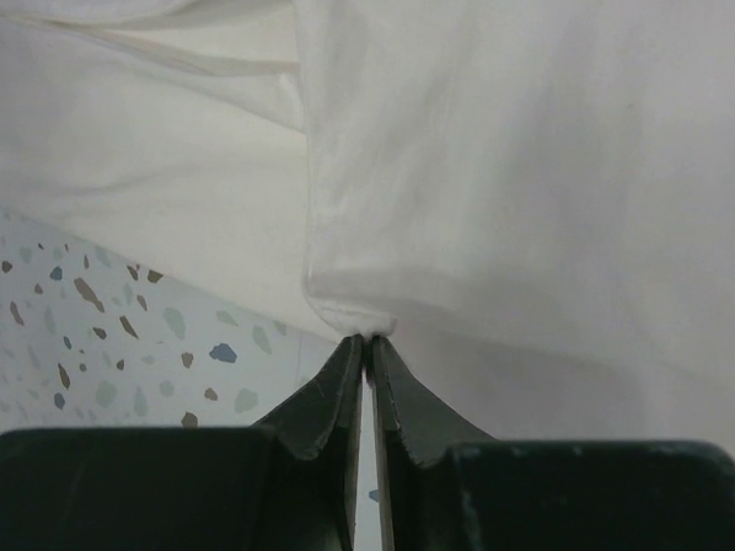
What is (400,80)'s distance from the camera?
17.8cm

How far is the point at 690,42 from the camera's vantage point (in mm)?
140

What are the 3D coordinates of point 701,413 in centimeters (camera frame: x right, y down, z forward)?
(11.1, 4.6, 15.7)

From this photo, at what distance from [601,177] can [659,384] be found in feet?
0.238

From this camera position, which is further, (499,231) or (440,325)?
(440,325)

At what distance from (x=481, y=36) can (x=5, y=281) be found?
0.370 metres

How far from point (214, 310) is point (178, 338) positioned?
3.7 cm

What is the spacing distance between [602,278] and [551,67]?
72 mm

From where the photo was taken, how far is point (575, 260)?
6.57 inches

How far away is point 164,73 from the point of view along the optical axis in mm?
237

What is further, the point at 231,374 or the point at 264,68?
the point at 231,374

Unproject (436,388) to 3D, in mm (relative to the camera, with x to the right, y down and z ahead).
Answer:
(30, 49, 207)

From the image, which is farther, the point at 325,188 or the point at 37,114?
the point at 37,114

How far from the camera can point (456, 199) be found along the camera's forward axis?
0.594 ft

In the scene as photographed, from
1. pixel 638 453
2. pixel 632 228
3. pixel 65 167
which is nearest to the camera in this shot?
pixel 638 453

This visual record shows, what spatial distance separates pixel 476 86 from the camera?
0.169 metres

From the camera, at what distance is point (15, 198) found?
323 mm

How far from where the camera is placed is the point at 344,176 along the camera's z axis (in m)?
0.196

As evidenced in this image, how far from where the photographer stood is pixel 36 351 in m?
0.356

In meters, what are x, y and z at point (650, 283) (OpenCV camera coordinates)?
(0.093, 0.003, 0.157)

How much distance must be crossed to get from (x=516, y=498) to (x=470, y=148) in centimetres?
15.9

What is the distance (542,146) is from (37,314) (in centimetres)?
35.3

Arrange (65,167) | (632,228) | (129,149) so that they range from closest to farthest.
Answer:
(632,228), (129,149), (65,167)
